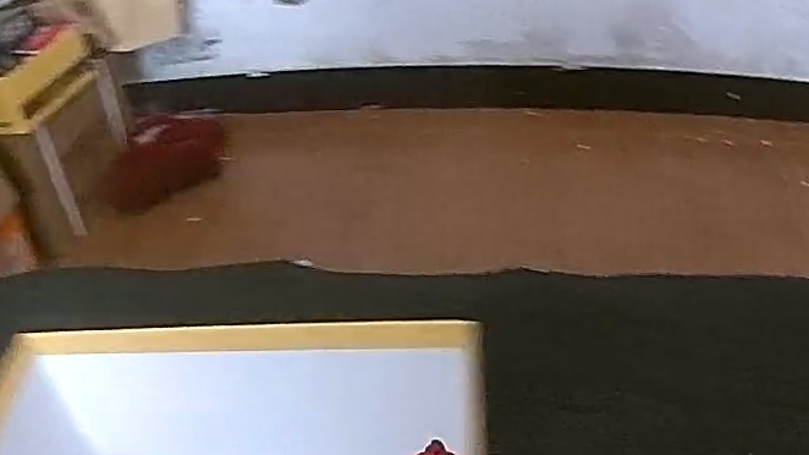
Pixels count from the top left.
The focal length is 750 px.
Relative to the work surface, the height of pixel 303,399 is 6 cm.
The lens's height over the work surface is 35 cm.
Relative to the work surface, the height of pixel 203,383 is 7 cm.
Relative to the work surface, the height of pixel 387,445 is 2 cm.
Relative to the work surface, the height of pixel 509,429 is 0 cm.
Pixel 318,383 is 7 cm above the work surface.
